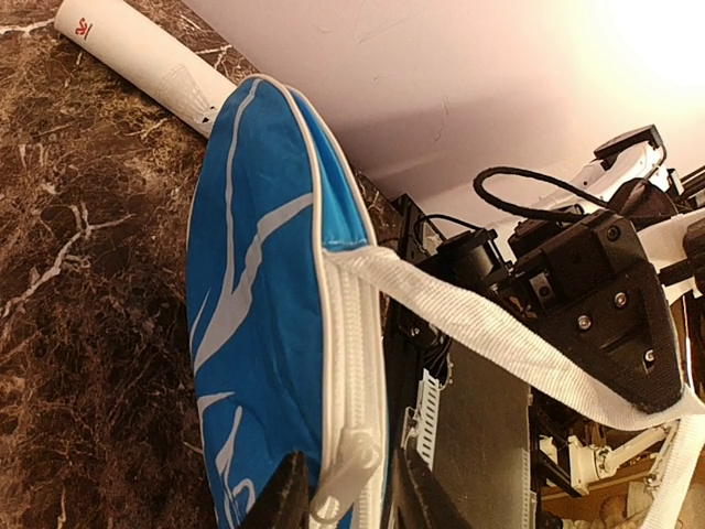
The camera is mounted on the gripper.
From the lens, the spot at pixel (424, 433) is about 442 millimeters away.
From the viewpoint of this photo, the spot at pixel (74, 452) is 178 millimeters away.
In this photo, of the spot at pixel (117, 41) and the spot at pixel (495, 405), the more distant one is the spot at pixel (495, 405).
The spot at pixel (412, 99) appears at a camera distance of 591 millimeters.
